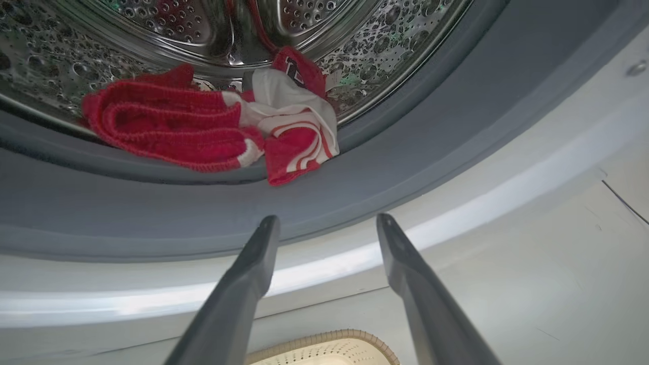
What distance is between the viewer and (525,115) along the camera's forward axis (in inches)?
4.17

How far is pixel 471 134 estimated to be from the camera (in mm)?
125

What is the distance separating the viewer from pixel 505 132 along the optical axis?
11.3cm

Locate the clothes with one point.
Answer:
[177,127]
